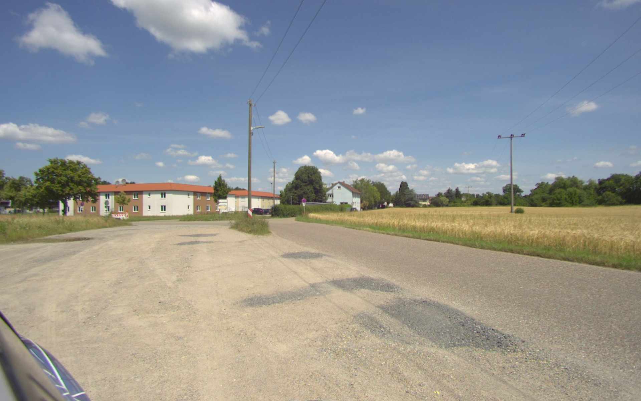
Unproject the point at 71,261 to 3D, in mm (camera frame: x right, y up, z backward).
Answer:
(-7279, -1816, -9958)

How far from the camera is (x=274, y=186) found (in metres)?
55.7

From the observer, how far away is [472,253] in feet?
30.2

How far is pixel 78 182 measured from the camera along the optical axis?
2047 inches

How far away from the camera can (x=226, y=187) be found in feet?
166

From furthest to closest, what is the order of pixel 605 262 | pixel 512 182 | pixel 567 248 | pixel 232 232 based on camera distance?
pixel 512 182 → pixel 232 232 → pixel 567 248 → pixel 605 262

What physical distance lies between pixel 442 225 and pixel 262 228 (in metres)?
9.73

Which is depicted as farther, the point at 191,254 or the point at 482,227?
the point at 482,227

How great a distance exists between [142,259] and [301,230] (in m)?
10.1

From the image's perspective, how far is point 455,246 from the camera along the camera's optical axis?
35.8 ft

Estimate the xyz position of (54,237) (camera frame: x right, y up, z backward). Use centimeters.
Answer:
(-1580, -224, -2019)

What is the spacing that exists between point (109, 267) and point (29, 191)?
202ft

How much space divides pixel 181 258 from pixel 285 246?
3683mm

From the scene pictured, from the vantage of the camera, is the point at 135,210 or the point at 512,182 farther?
the point at 135,210

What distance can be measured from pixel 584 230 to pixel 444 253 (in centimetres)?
531

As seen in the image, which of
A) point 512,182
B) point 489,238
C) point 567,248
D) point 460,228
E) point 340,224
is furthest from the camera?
point 512,182

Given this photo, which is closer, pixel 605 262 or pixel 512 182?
pixel 605 262

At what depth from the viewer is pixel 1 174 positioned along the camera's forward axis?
65241 mm

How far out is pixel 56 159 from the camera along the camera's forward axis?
174 feet

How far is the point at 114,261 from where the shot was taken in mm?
9903

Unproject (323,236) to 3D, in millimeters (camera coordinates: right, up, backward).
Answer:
(372, -1658, -15290)

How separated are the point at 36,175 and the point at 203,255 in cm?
5649

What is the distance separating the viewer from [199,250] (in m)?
12.0
